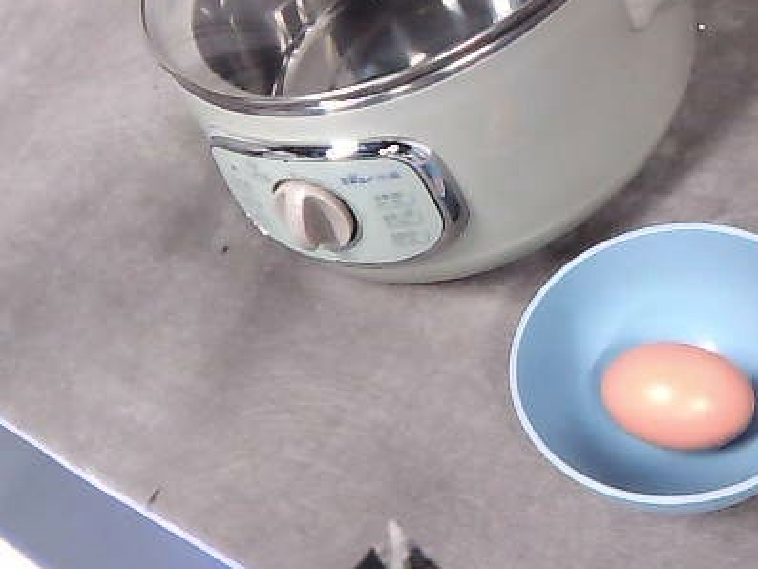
Tell me how wide the egg is. Use millimetres. A rough figure will do.
Answer:
57
Quick one: depth of the bowl, in millimetres? A rough figure will do.
Answer:
353
How far from the egg @ (x=673, y=394) is the bowl @ (x=728, y=291), in millimetres? A rough figure will do.
Answer:
55
What is the depth value of the egg, in millimetres? A rough figure will do.
Answer:
333
